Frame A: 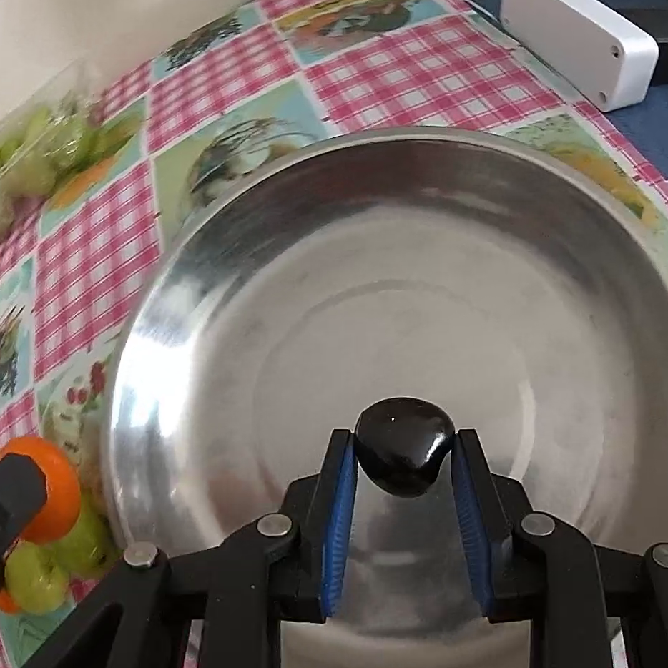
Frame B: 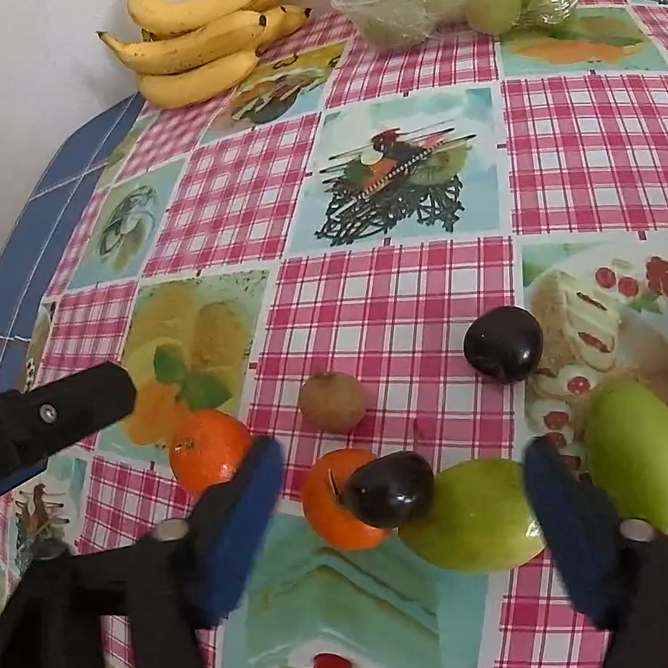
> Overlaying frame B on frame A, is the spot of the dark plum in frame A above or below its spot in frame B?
Below
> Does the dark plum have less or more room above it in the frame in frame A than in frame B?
More
